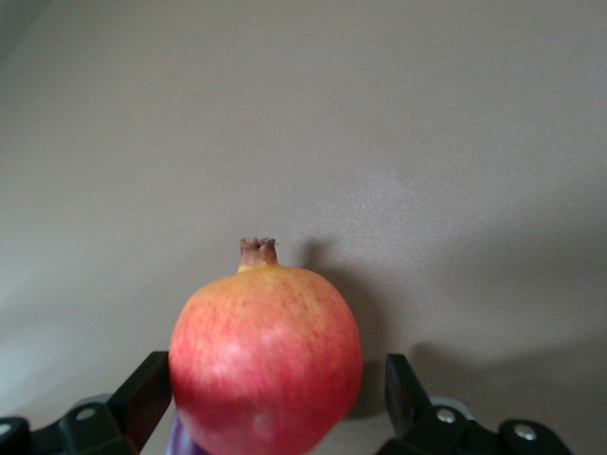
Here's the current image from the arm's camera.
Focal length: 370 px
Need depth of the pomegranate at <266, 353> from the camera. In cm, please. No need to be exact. 12 cm
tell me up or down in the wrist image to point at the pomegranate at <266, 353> up
